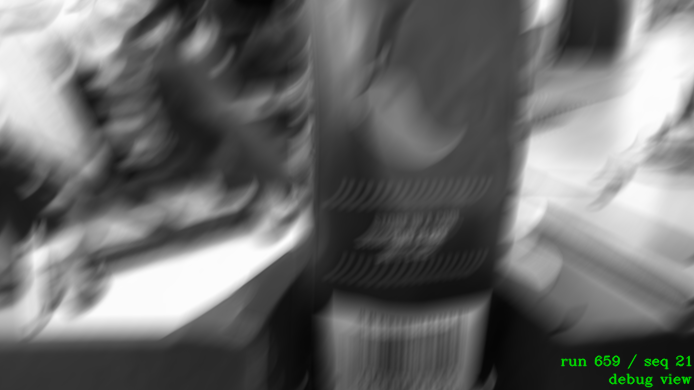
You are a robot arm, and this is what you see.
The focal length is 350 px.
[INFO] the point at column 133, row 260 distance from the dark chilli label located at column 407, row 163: 28.8 in
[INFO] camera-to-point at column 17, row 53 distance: 111.9 in
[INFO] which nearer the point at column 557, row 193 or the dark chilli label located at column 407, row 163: The dark chilli label located at column 407, row 163
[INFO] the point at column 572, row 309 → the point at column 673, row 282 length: 17.5 in
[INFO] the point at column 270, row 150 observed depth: 5.4 in
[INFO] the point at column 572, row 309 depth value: 2.5 in
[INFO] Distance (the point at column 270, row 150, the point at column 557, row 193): 94.0 in
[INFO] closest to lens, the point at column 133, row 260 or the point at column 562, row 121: The point at column 133, row 260
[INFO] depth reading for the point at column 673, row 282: 14.8 in
